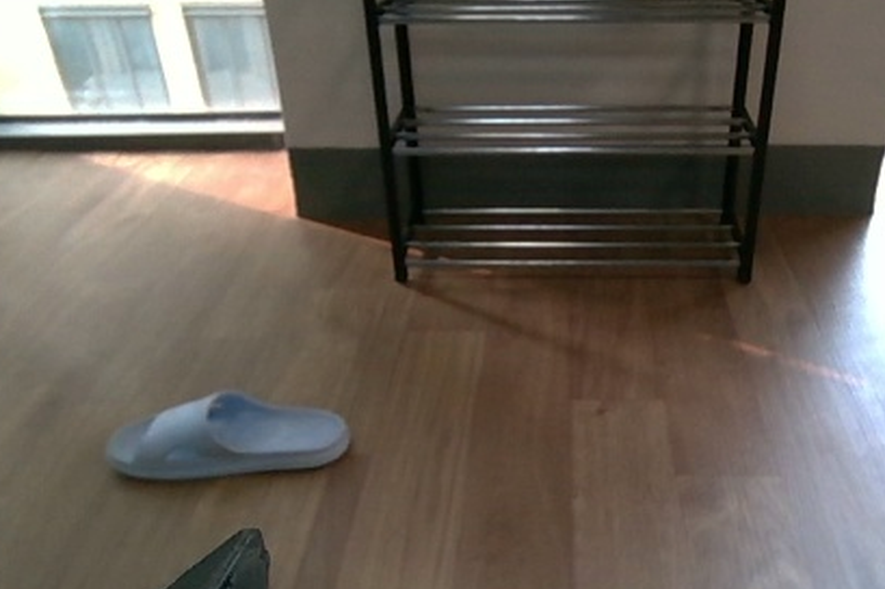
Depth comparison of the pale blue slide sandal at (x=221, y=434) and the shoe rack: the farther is the shoe rack.
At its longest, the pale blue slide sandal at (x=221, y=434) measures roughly 0.243 m.
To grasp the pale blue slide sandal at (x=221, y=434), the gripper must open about 0.086 m.
